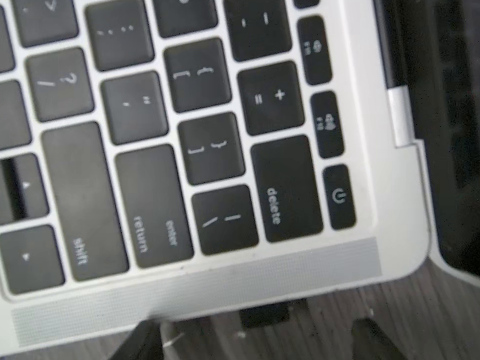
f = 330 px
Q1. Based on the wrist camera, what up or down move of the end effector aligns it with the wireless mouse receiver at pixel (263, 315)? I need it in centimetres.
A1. Up 0.2 cm.

